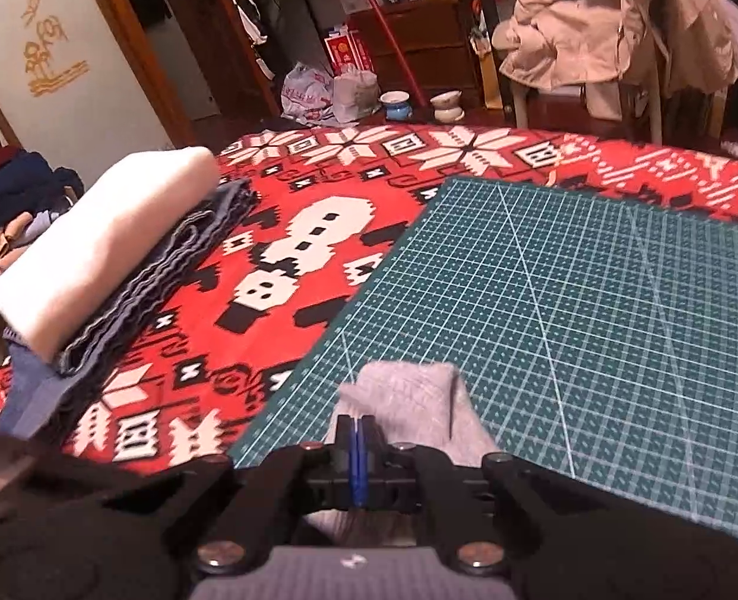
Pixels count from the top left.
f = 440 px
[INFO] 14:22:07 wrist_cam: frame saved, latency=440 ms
The spot at pixel (409, 402) to the green cutting mat at pixel (605, 296), how far? Tell me briefly.
Answer: Around 11.5 cm, point to point.
Measure the surface at (557, 149) to the surface at (81, 584), straight line. Tell me briefly.
Answer: Roughly 36.6 cm.
Determine whether the surface at (258, 556) is positioned farther from the camera than the surface at (557, 149).
Answer: No.
The green cutting mat at pixel (605, 296) and the spot at pixel (409, 402): which is further from the camera? Answer in a sentence.
Answer: The green cutting mat is the more distant one.
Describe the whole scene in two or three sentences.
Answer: A gripper reaches over a table covered with a red cloth decorated with a snowman and snowflake shapes. A green gridded mat lies on the table with a piece of grey fabric near the gripper, and folded cloth is stacked on the left. Behind the table are bags on the floor, two small pots and beige clothing draped over a chair.
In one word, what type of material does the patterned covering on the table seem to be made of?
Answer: Fabric
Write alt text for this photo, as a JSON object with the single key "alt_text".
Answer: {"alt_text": "Gripper above grey fabric on a green gridded mat, on a table with a red snowman-patterned cloth"}
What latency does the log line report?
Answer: 440 ms
